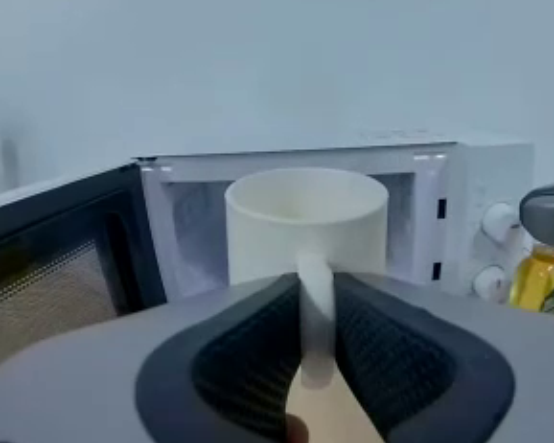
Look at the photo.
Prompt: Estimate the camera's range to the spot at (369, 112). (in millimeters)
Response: 841mm, roughly.

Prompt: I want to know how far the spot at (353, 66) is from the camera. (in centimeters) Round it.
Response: About 79cm.

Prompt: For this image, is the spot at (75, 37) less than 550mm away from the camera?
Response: no

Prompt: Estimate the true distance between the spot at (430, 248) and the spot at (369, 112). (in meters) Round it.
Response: Around 0.67m, point to point.

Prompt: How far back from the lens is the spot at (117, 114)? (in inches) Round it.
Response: 40in.

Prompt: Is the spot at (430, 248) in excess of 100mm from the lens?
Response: yes

